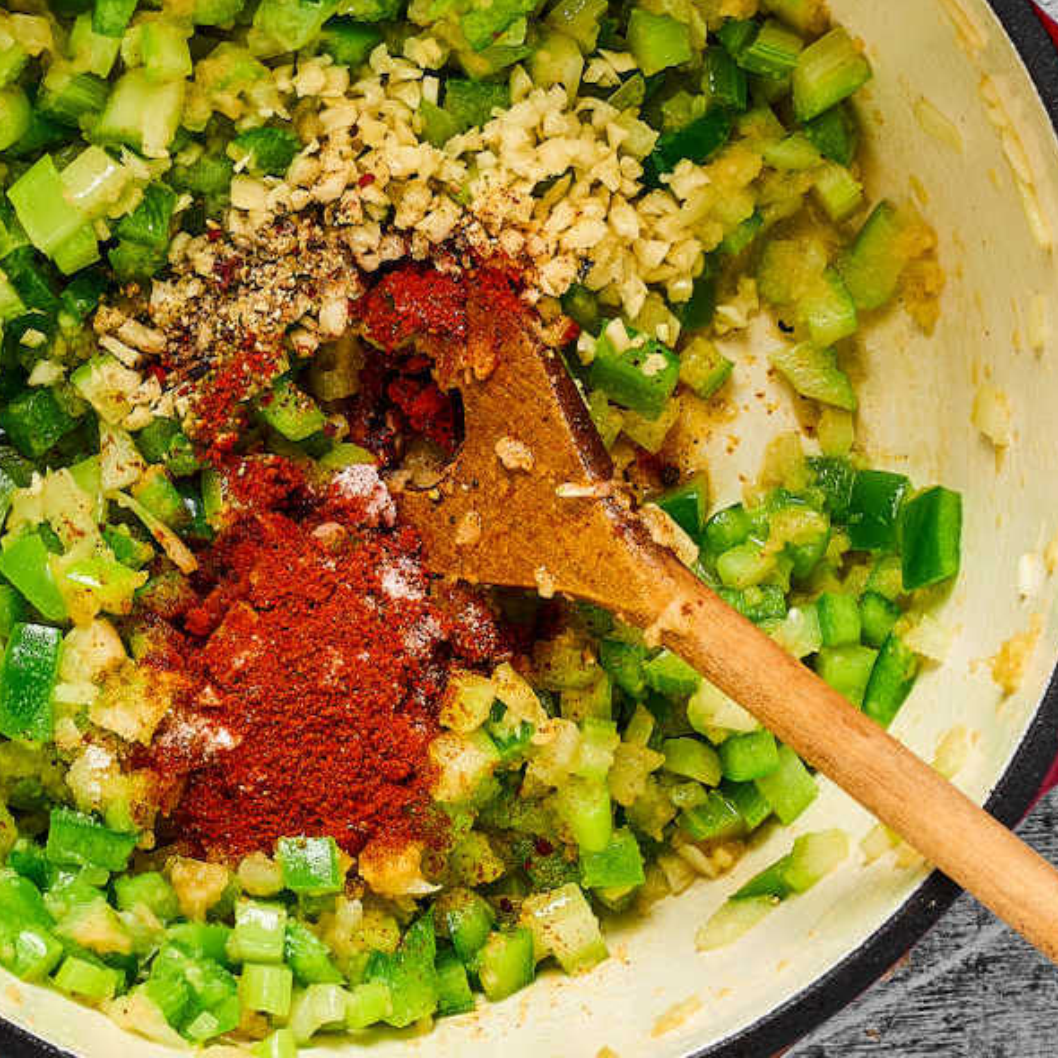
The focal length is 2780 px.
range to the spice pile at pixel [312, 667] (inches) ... 20.5
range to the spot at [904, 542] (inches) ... 21.4
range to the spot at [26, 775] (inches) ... 21.2
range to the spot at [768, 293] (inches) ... 21.9
